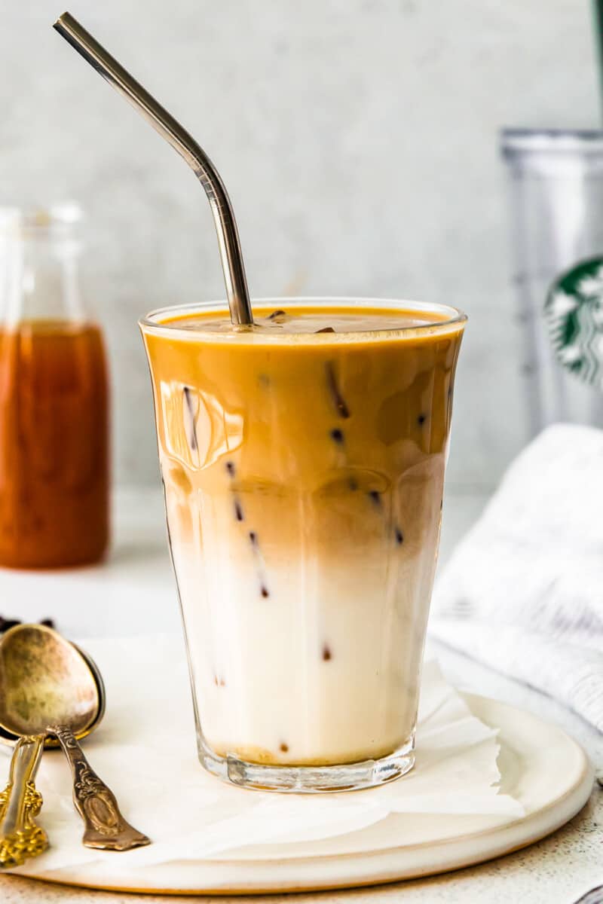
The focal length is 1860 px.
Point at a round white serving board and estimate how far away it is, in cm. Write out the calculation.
Location: (408, 835)
Edge pixels: (32, 875), (589, 776)
Size in pixels = √((589 - 32)² + (875 - 776)²) = 566 px
Real size ≈ 14.5 cm
Depth = focal length · real size / size in pixels = 1860 · 14.5 / 566 = 47.7 cm
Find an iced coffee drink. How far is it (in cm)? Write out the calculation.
Location: (304, 527)
Edge pixels: (304, 303), (304, 787)
Size in pixels = 787 - 303 = 484 px
Real size ≈ 13.4 cm
Depth = focal length · real size / size in pixels = 1860 · 13.4 / 484 = 51.5 cm
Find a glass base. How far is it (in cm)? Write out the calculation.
Location: (309, 773)
Edge pixels: (208, 771), (412, 765)
Size in pixels = √((412 - 208)² + (771 - 765)²) = 204 px
Real size ≈ 5.7 cm
Depth = focal length · real size / size in pixels = 1860 · 5.7 / 204 = 52.0 cm
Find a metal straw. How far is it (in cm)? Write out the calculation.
Location: (184, 151)
Edge pixels: (67, 13), (252, 322)
Size in pixels = √((252 - 67)² + (322 - 13)²) = 360 px
Real size ≈ 9.8 cm
Depth = focal length · real size / size in pixels = 1860 · 9.8 / 360 = 50.6 cm
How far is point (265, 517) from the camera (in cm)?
50.7
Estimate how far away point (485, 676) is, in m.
0.648
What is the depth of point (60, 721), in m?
0.553
